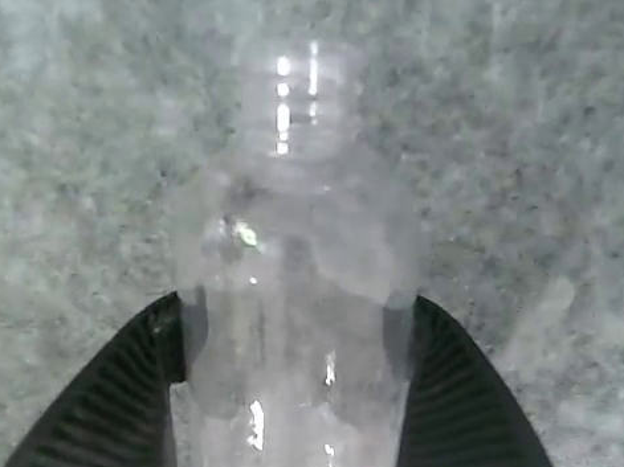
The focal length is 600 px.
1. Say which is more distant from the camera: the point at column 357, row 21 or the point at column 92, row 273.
point at column 92, row 273
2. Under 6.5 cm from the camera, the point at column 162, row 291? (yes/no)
no
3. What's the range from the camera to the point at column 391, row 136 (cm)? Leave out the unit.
11.5
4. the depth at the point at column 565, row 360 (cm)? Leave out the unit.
13.8
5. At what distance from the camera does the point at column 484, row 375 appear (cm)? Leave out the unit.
10.3
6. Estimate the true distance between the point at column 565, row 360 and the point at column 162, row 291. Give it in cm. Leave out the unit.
9.2
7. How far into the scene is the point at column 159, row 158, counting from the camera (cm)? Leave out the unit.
12.0
